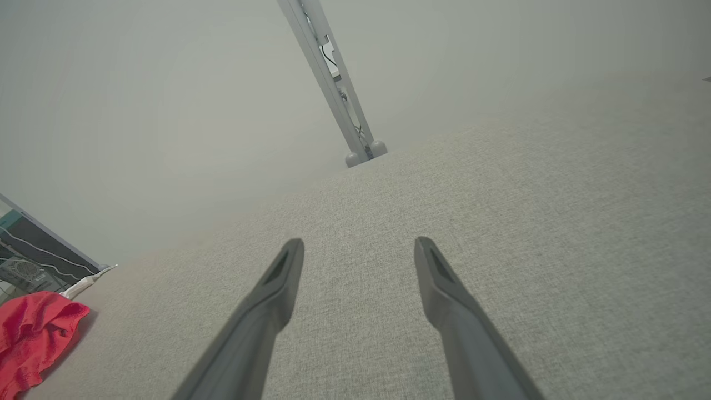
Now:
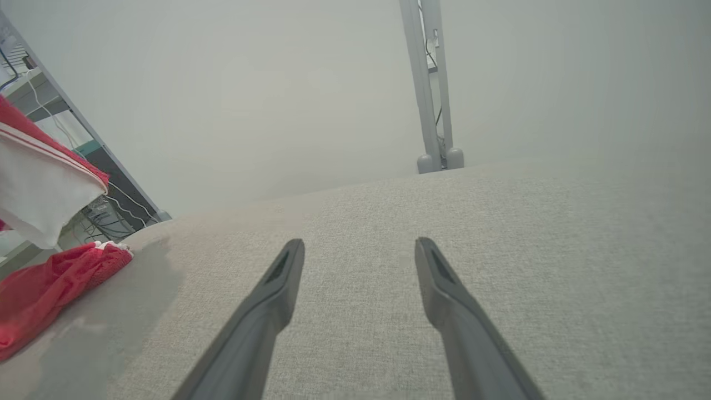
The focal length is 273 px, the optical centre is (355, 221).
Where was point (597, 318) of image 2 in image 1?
[455, 267]
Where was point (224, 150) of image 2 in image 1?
[152, 189]
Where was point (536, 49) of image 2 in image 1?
[421, 37]
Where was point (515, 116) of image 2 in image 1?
[420, 100]
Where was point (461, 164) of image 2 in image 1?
[385, 151]
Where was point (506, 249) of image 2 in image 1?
[390, 226]
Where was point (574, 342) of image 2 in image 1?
hidden
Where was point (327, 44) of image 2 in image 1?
[227, 66]
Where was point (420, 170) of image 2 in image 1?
[349, 166]
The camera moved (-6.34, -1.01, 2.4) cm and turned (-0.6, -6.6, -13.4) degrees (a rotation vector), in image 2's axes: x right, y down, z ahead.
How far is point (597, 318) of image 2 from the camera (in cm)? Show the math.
Same point in image 1: (455, 267)
Lens distortion: too large to triangulate
Estimated depth ≈ 15.8 cm
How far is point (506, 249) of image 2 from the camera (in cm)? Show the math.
Same point in image 1: (390, 226)
Lens distortion: small
With the camera's turn undone = (390, 226) rotated by (0.6, 6.6, 13.4) degrees = (420, 235)
Disparity in x = 420 - 506 = -86 px
Pixels from centre = 420 - 355 = 65 px
Depth = (focal length · move right - pixels from centre · move ahead) / disparity = (273 · (-6.34) - 65 · 2.4) / (-86) = (-1730.82 - 156) / (-86) = -1886.82 / (-86) = 21.9 cm
